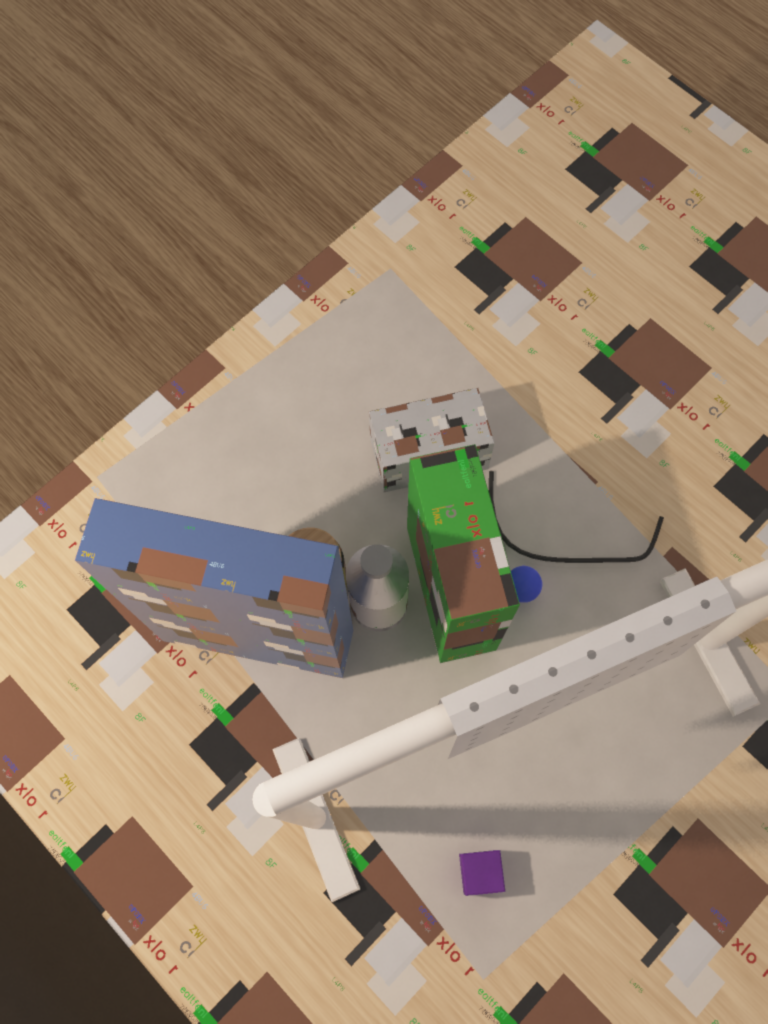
Along the camera's viewing axis, pixel x=353, y=541 is 110.2 cm out.
Looking through the camera, the bottle at x=378, y=587 is about 93.8 cm away.
Of the box at x=459, y=553 and pixel x=415, y=549, the more distant from the viewpoint is pixel x=415, y=549.
The actual distance between the bottle at x=378, y=587 and the cube at x=482, y=872 is close to 29.4 cm.
The distance between the camera and the cube at x=482, y=872 comes out to 95.2 cm.
The photo places pixel x=584, y=659 at a depth of 64.3 cm.
The distance from the camera to pixel x=447, y=21 is 243.5 cm.
Measured in 3D, the distance from the box at x=459, y=553 to pixel x=447, y=21 is 199.7 cm.
